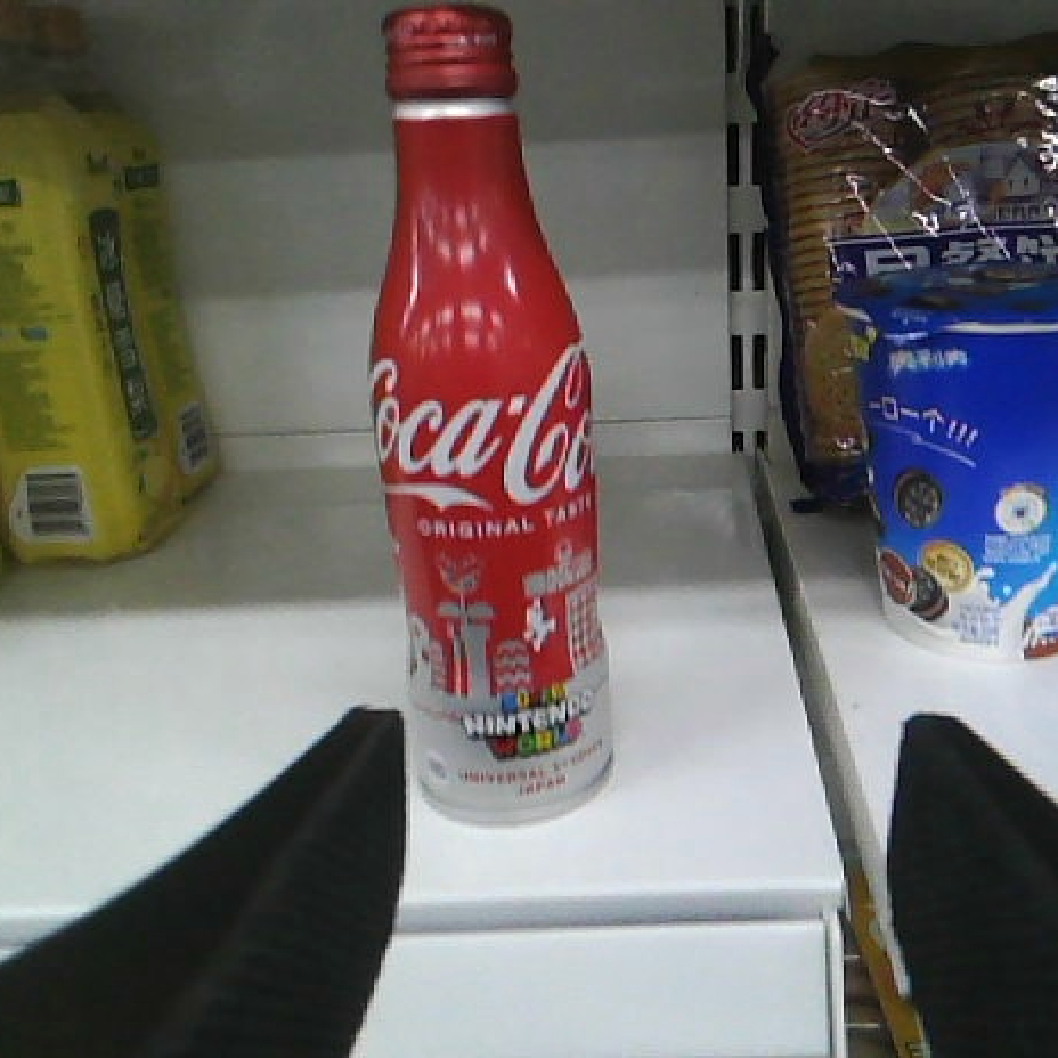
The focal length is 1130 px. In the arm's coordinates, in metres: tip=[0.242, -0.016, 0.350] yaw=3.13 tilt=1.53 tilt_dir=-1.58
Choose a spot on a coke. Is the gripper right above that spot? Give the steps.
Coke: at (479, 363)
Where the gripper would land: below the image
Error right in the image ≈ -0.037 m
Error up in the image ≈ 0.140 m
Image right, in the arm's axes = (cos(yaw), sin(yaw)) = (cos(3.13), sin(3.13)) = (-1.000, 0.012)
Image up, in the arm's axes = (-sin(yaw), cos(yaw)) = (-0.012, -1.000)
Move = error right · image right + error up · image up = -0.037 · (-1.000, 0.012) + 0.140 · (-0.012, -1.000) = (0.035, -0.140) m
Goal = tip + move = (0.242, -0.016) + (0.035, -0.140) = (0.277, -0.156) m
Distance to move = √(0.035² + (-0.140)²) = 0.144 m
Lined up (within 0.02 m)? 0.144 ≥ 0.02, so no
